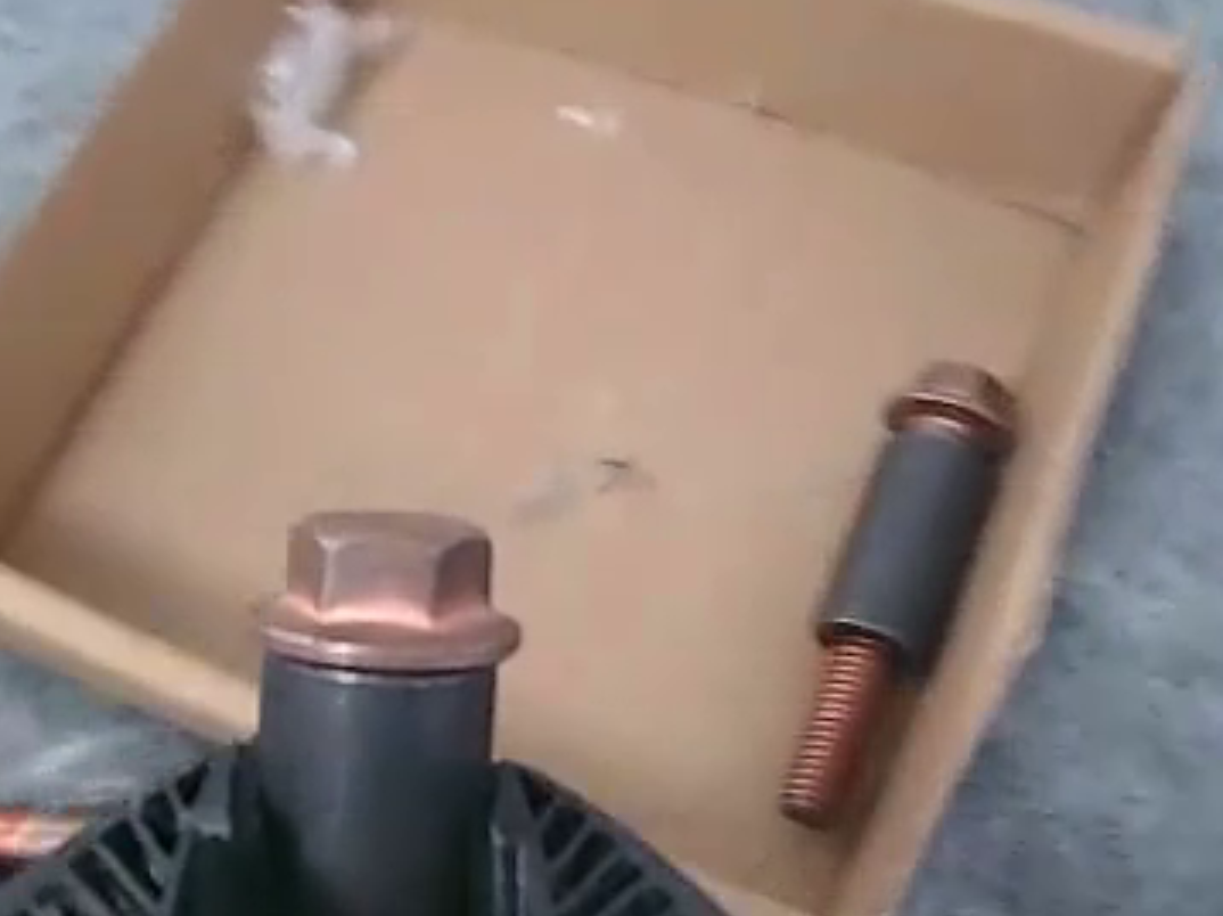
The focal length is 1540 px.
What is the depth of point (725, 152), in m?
0.281
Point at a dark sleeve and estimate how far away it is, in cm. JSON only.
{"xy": [356, 914], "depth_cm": 11.5}
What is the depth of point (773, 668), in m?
0.238
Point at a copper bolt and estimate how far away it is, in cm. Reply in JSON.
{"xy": [384, 589], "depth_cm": 11.3}
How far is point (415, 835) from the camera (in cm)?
11.4
